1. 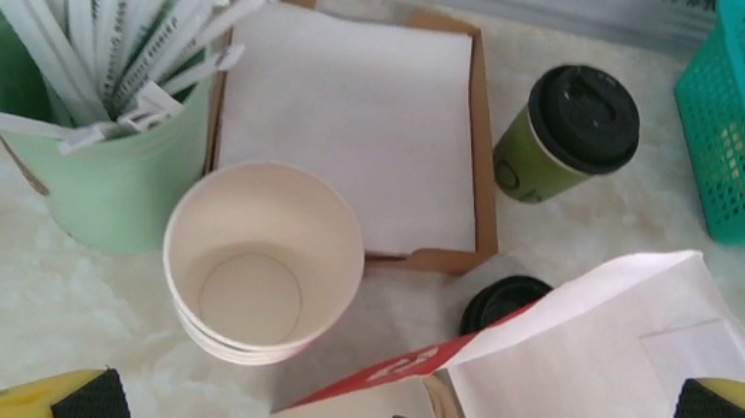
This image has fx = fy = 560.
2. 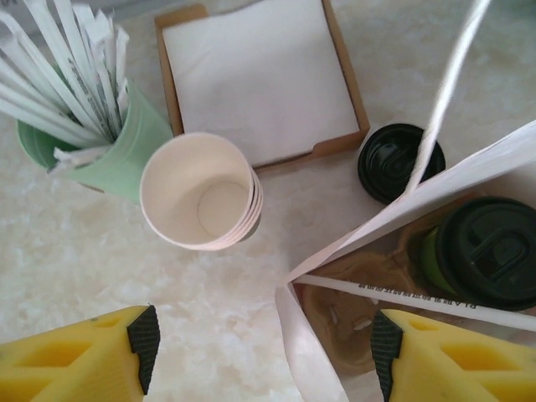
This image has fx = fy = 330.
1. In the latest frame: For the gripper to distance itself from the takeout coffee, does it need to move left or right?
Left
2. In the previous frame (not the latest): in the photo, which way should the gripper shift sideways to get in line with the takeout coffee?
Right
